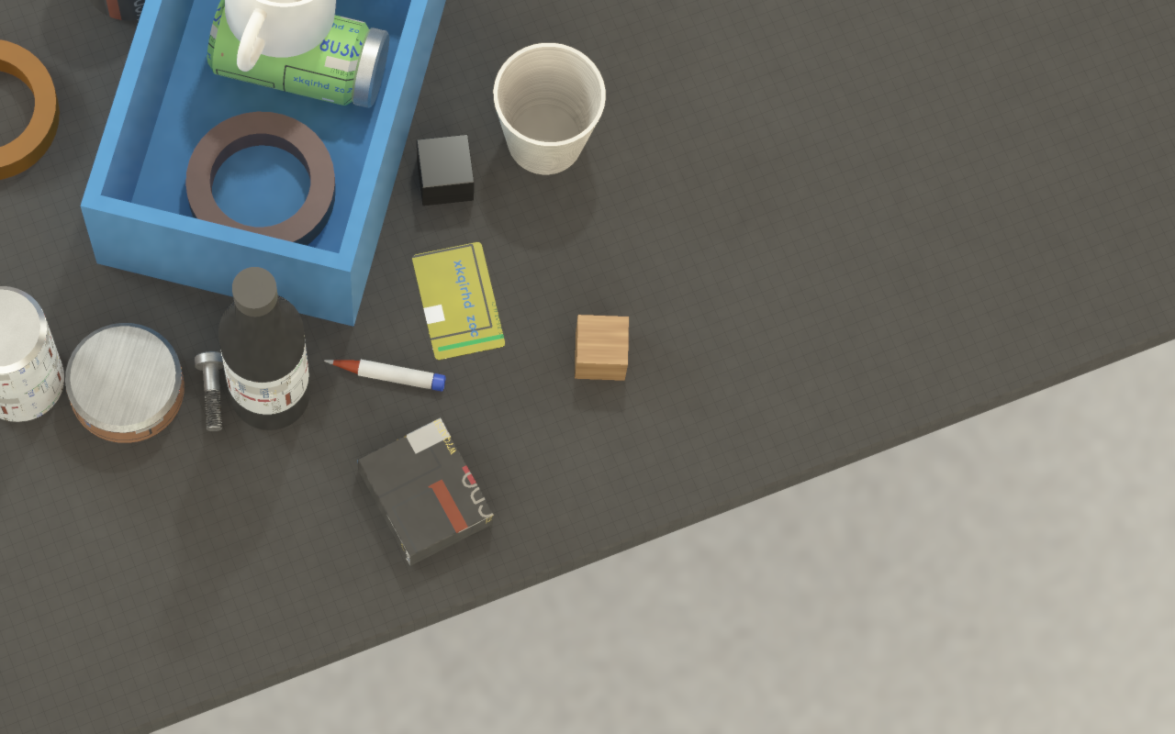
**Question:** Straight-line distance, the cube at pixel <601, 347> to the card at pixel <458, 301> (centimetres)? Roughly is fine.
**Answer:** roughly 12 centimetres

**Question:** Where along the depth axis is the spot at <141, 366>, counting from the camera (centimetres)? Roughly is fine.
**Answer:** roughly 227 centimetres

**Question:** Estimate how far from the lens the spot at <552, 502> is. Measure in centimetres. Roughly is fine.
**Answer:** roughly 229 centimetres

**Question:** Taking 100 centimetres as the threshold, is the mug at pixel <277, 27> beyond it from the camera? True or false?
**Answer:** true

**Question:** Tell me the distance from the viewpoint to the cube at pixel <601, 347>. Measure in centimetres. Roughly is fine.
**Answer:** roughly 229 centimetres

